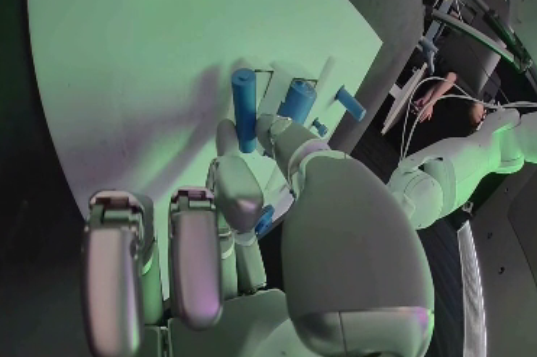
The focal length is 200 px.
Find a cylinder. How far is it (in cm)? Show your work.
Pixel: (300, 100)
Endpoints: (287, 95), (312, 107)
Span in pixels = sqrt((312 - 287)**2 + (107 - 95)**2) = 28 px
Actual span ~ 2.2 cm
Depth = focal length * actual span / span in pixels = 200 * 2.2 / 28 = 15.7 cm
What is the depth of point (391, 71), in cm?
43.3
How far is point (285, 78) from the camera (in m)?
0.135
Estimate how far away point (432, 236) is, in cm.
162.4
